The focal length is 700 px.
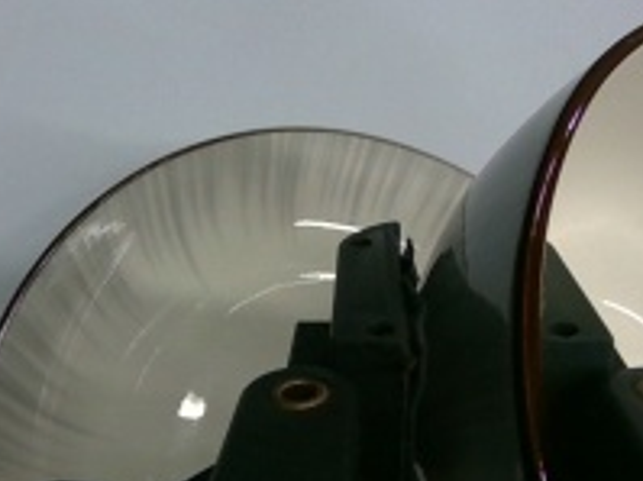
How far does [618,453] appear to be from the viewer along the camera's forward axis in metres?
0.064

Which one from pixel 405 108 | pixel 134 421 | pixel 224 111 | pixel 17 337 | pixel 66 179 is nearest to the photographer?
pixel 17 337

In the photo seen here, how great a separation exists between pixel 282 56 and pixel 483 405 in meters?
0.192

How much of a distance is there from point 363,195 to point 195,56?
2.98 inches

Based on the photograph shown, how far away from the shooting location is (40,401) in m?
0.138

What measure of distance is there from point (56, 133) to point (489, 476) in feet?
0.521

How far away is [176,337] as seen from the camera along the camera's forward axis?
171 mm

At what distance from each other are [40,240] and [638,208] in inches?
5.80

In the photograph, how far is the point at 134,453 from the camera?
0.504 feet

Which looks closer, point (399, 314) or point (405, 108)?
point (399, 314)

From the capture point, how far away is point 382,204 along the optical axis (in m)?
0.204

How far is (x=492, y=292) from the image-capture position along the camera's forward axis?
0.275 feet

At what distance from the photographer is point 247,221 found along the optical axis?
0.187m

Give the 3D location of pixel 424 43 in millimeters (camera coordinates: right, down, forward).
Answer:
(43, -81, 290)

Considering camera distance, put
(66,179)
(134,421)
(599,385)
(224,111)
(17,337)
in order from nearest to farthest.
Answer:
(599,385) → (17,337) → (134,421) → (66,179) → (224,111)

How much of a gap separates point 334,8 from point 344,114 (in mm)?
55

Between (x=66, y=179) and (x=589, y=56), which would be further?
(x=589, y=56)

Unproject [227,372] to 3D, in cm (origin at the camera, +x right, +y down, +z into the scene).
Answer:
(-2.3, 3.3, 17.5)

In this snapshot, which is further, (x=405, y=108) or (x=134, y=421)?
(x=405, y=108)

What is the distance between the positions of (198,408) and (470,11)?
0.753 ft

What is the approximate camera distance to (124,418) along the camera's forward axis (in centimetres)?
15.5

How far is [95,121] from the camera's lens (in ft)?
0.665

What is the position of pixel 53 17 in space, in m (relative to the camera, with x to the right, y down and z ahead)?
(-0.079, -0.066, 0.216)
